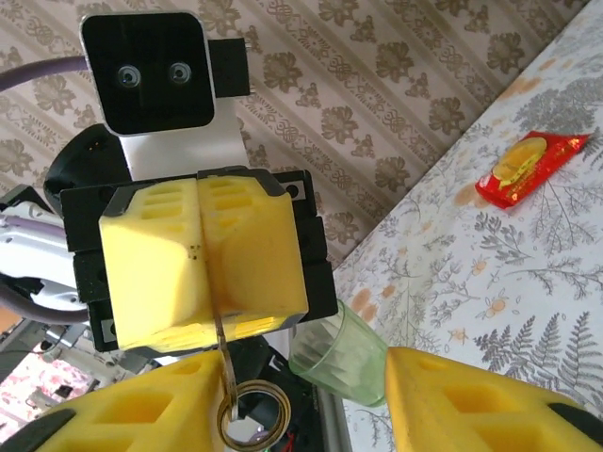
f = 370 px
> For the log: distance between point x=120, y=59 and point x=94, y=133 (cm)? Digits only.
10.1
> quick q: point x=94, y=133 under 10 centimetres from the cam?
no
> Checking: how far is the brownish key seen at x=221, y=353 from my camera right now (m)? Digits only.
0.085
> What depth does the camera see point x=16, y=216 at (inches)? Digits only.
13.7
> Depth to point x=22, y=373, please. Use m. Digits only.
3.514
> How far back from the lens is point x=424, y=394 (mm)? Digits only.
73
